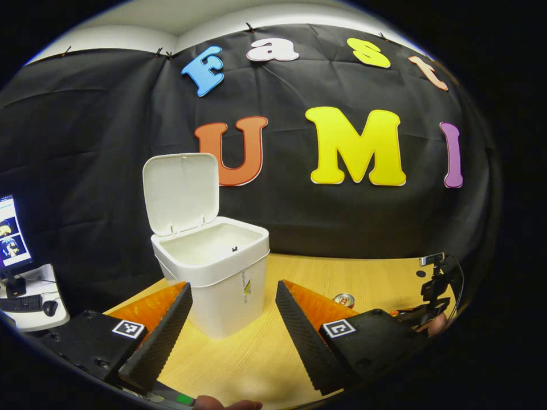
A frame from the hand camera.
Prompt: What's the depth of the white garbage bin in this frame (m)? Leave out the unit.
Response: 0.25

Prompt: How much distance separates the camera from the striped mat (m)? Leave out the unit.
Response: Not in frame.

